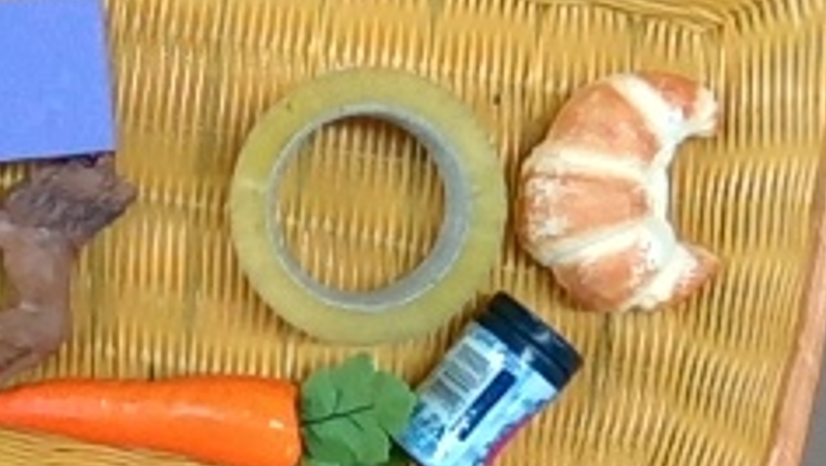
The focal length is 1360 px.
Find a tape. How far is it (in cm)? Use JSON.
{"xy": [442, 285], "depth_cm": 55.0}
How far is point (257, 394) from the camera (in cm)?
58.4
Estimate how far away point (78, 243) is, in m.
0.570
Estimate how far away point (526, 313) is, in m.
0.563
